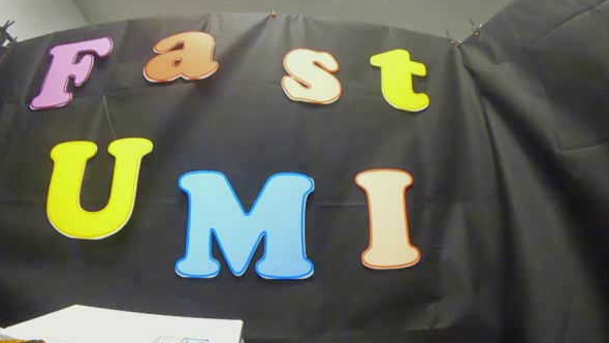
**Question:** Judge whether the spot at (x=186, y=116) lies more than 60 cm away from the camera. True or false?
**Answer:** True

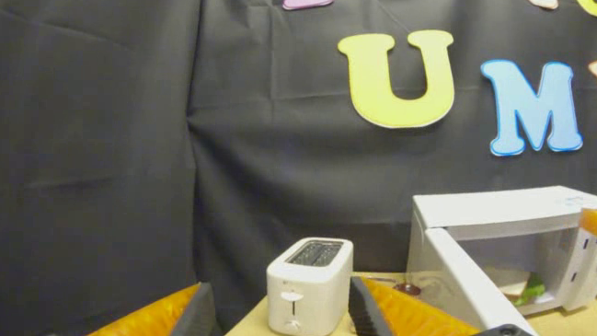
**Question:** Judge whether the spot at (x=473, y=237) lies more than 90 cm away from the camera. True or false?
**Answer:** False

